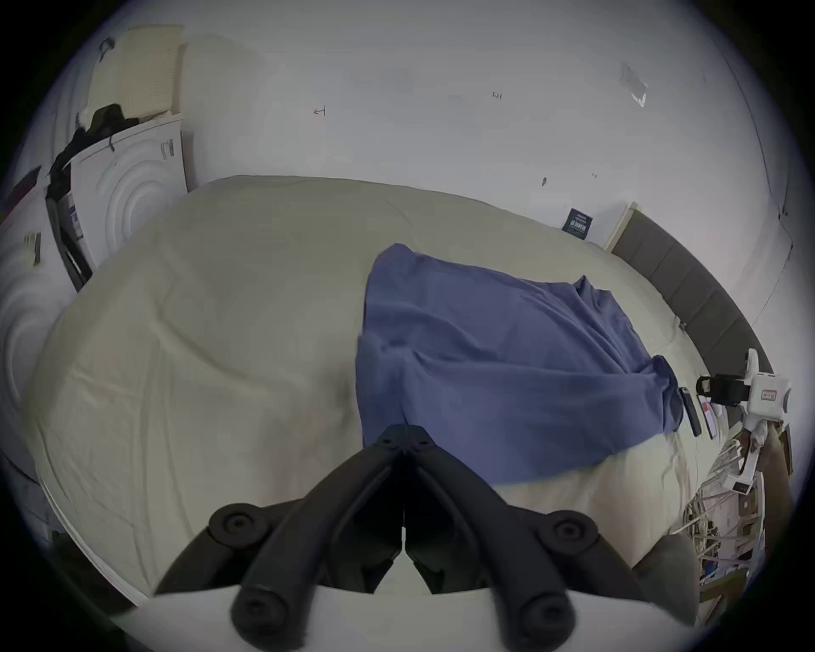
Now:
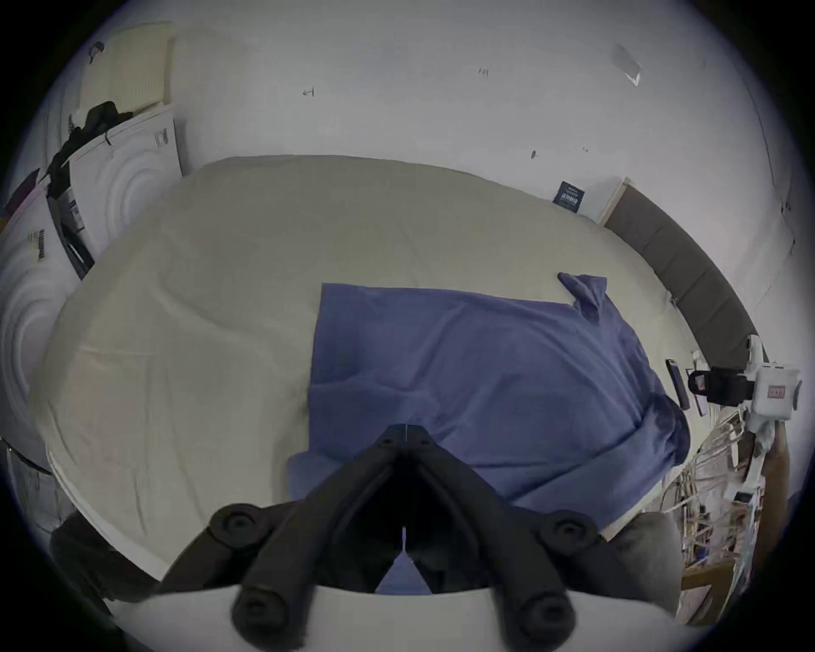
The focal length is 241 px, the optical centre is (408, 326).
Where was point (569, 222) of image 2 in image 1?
[580, 251]
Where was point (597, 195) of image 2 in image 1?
[605, 221]
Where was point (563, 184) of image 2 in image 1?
[572, 211]
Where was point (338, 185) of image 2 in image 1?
[352, 211]
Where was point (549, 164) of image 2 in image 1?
[558, 192]
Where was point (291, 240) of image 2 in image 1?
[305, 272]
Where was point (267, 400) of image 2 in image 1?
[286, 466]
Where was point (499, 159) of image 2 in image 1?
[510, 187]
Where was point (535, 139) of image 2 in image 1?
[545, 166]
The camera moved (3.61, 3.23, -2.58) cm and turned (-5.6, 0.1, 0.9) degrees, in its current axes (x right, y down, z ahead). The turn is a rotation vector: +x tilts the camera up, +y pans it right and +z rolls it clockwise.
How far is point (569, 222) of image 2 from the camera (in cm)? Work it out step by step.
Match in image 1: (580, 251)
Lens distortion: too large to triangulate
Estimated depth ≈ 79.3 cm
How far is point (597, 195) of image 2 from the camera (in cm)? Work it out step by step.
Match in image 1: (605, 221)
Lens distortion: too large to triangulate
Estimated depth ≈ 94.6 cm
